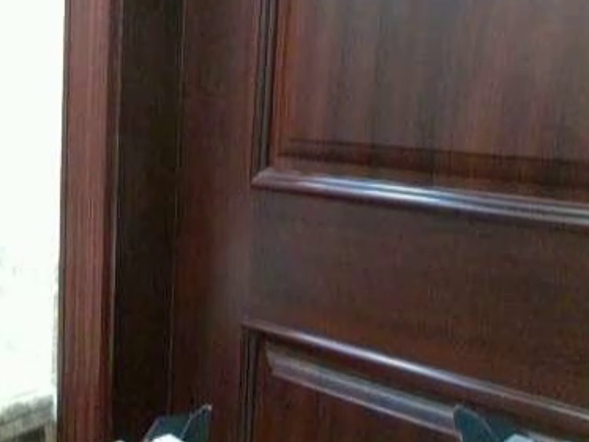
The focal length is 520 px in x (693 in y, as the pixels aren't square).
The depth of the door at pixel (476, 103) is 495 millimetres.
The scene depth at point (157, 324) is 656 millimetres.
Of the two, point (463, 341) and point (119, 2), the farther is point (119, 2).
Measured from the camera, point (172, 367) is 679 millimetres away.
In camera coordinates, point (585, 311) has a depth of 448 millimetres.
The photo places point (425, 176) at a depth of 520 millimetres.
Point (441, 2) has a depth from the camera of 511 millimetres.
